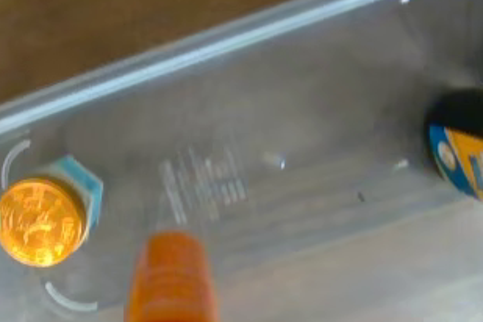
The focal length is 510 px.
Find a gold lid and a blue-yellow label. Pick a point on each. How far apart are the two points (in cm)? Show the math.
Gold lid: pixel (39, 219), depth ≈ 21.7 cm
Blue-yellow label: pixel (463, 153), depth ≈ 22.3 cm
Gap across the image ≈ 18.8 cm
Depth gap = 22.3 - 21.7 = 0.6 cm
Total distance = sqrt(gap across the image^2 + depth gap^2) = sqrt(18.8^2 + 0.6^2) = 18.8 cm
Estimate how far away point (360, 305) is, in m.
0.294
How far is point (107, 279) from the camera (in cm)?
28.7
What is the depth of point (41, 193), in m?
0.214
